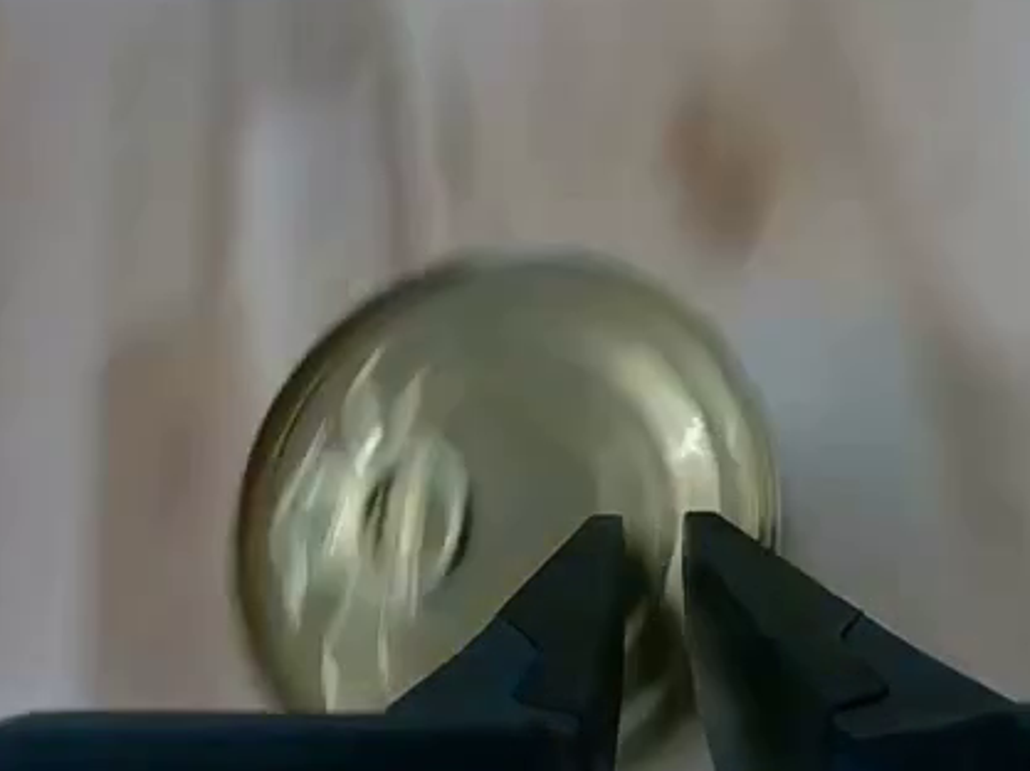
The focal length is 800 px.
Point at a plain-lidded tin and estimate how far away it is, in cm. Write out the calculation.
Position in the image: (515, 404)
Opposite edges: (250, 461), (773, 521)
Span in the image = √((773 - 250)² + (521 - 461)²) = 526 px
Actual span ≈ 8.4 cm
Distance from the camera = focal length × actual span / span in the image = 800 × 8.4 / 526 = 12.8 cm
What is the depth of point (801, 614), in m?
0.074
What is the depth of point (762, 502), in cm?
12.3
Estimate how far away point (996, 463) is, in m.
0.129
